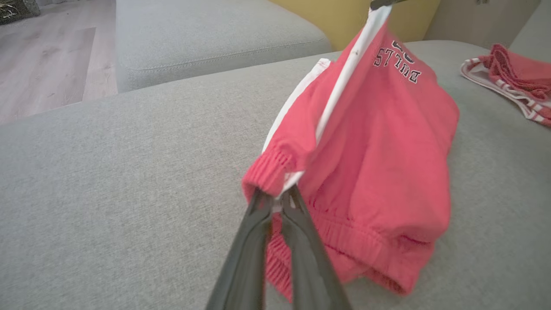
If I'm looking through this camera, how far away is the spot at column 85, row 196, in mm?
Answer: about 169 mm
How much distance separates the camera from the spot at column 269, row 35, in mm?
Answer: about 515 mm
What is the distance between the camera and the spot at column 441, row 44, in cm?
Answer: about 49.9 cm
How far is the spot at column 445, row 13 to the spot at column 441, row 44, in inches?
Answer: about 9.1 in
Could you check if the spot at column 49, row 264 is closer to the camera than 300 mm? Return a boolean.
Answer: true
